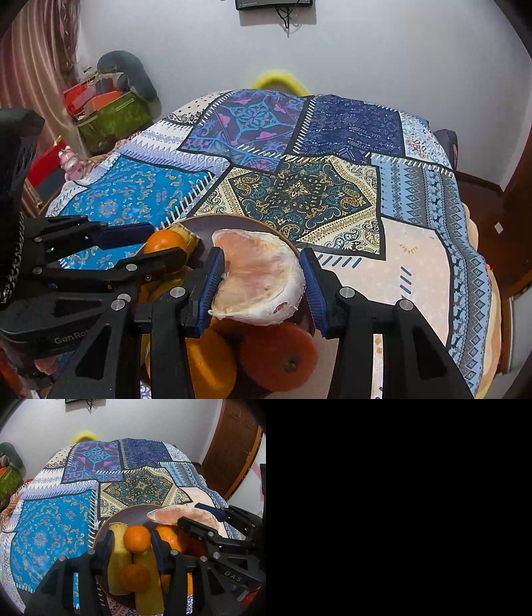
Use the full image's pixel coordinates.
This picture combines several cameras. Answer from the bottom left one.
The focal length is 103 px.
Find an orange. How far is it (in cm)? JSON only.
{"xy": [137, 539], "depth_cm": 11.3}
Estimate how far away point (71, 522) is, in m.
0.181
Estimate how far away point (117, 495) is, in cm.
26.2
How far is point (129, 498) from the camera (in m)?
0.260
